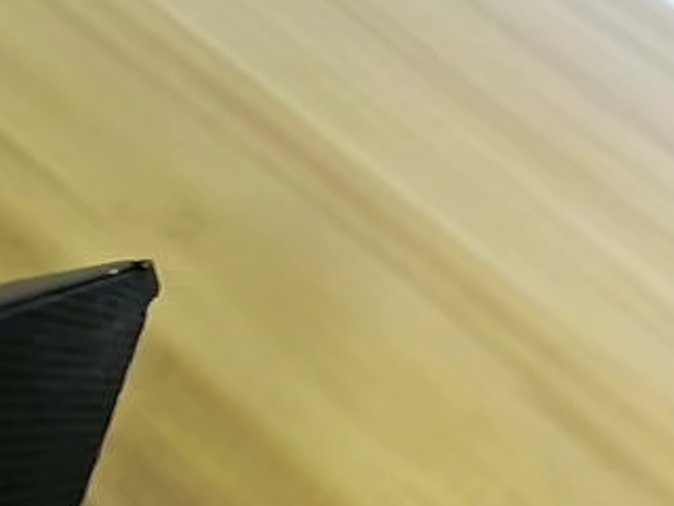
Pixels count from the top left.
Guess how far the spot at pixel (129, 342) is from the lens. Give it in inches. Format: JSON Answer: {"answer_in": 4.0}
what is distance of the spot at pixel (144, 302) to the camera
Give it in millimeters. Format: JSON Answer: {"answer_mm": 104}
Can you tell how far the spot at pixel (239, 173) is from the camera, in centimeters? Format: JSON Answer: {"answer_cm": 18.9}
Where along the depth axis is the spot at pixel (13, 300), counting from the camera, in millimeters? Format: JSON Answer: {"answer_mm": 77}
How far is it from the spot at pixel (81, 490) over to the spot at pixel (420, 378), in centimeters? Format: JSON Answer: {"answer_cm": 9.0}
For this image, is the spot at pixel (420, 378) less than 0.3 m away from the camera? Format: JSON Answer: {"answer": true}
